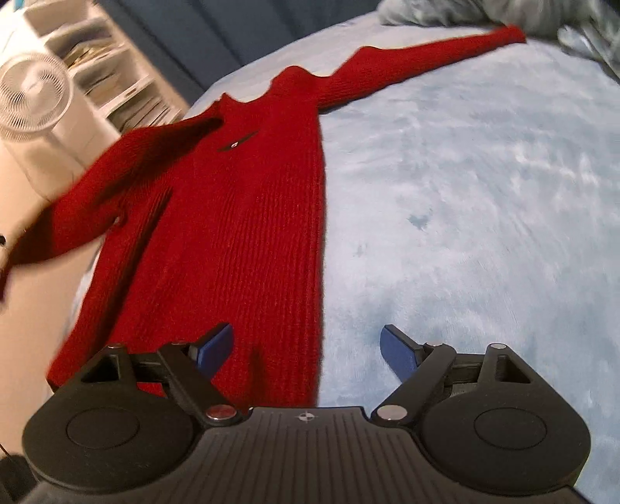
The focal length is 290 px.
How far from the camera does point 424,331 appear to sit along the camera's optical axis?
0.143 meters

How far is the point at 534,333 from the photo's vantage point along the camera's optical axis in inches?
4.35

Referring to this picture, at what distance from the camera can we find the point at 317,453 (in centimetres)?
4.6

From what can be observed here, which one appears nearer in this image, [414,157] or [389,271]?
[389,271]

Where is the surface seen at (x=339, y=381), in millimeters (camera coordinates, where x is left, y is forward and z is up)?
(-17, 148, -67)

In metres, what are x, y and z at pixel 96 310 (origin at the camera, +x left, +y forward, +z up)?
(0.242, 0.265, -0.058)

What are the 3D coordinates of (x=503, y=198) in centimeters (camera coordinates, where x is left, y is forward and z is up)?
(-13.5, 16.4, 4.3)

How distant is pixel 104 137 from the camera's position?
0.825 meters

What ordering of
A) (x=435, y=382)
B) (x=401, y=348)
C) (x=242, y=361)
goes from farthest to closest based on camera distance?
(x=242, y=361) > (x=401, y=348) > (x=435, y=382)

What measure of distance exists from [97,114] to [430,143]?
1.111 metres

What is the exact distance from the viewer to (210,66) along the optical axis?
1.062 metres

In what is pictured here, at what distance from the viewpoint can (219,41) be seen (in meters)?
0.967

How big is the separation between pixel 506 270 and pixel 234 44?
135.3 centimetres

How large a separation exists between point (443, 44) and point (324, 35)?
0.738 metres

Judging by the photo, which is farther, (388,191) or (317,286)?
(388,191)

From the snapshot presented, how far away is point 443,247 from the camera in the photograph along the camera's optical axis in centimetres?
16.8

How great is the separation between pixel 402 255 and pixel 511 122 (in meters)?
0.181

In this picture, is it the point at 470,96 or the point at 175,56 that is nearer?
the point at 470,96

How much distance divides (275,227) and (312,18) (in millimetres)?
1203

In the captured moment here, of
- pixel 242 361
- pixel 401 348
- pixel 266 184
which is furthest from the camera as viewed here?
pixel 266 184

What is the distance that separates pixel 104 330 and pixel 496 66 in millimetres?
597

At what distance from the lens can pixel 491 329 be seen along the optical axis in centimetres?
12.5

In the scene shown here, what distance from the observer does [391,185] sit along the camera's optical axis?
223 millimetres
